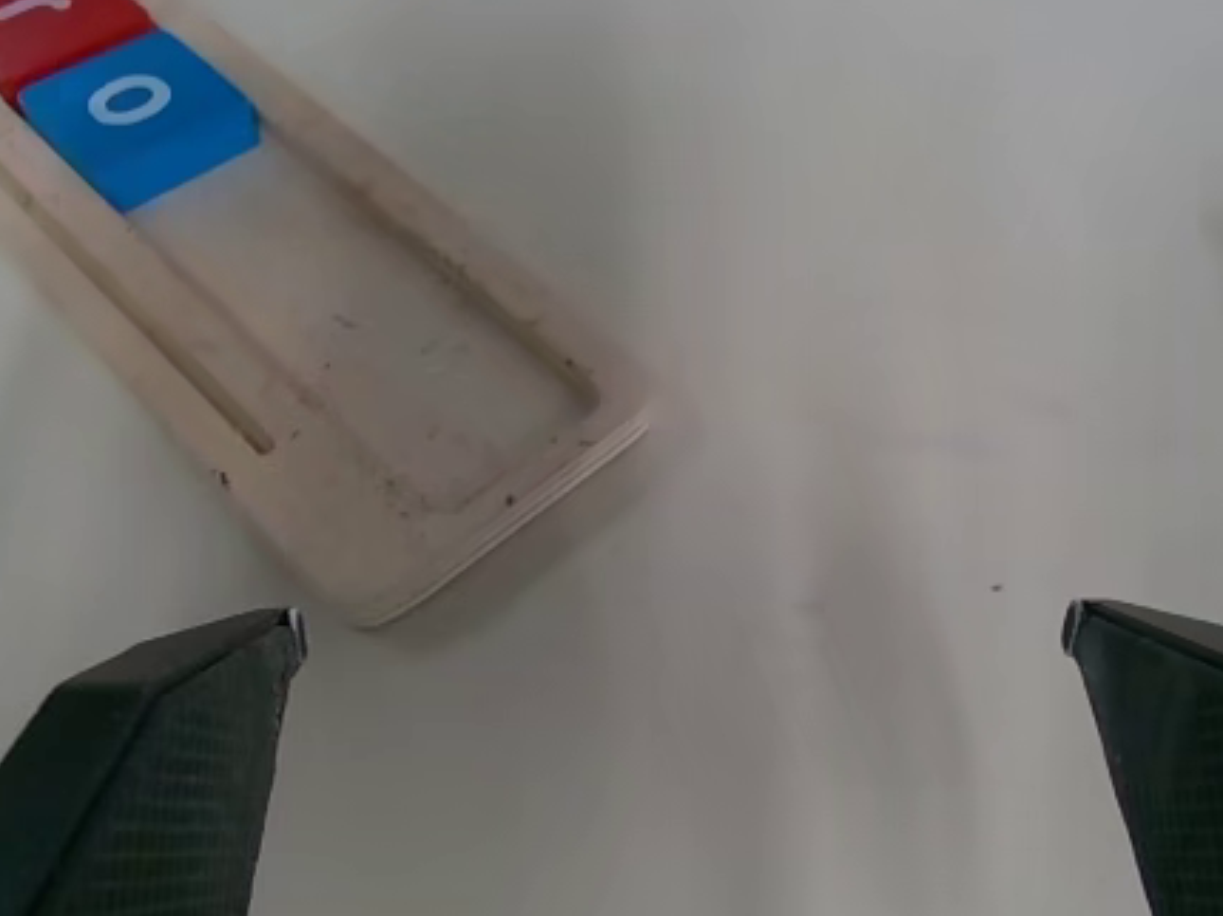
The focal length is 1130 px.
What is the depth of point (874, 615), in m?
0.159
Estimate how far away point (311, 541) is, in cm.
16.9
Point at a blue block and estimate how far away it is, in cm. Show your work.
Location: (143, 118)
Opposite edges: (63, 156), (221, 77)
Apparent span = sqrt((221 - 63)**2 + (156 - 77)**2) = 177 px
Actual span ~ 3.4 cm
Distance from the camera = focal length * actual span / apparent span = 1130 * 3.4 / 177 = 21.7 cm
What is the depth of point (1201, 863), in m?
0.081
